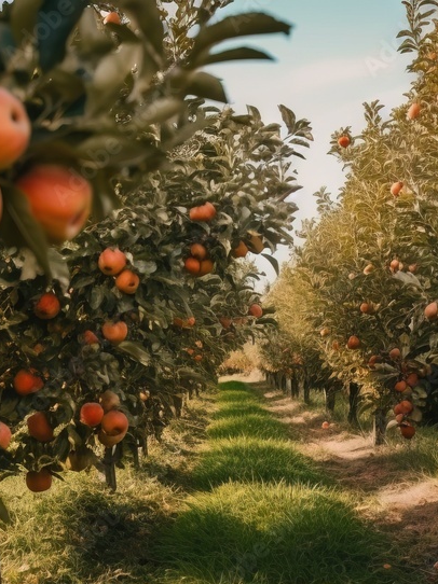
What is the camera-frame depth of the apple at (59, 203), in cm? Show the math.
Edge pixels: (33, 167), (82, 229)
Physical size across the view ≈ 11.3 cm
Size in pixels = √((82 − 33)² + (229 − 167)²) = 79 px
Focal length ≈ 660 px
Depth = focal length × physical size / size in pixels = 660 × 11.3 / 79 = 94.4 cm
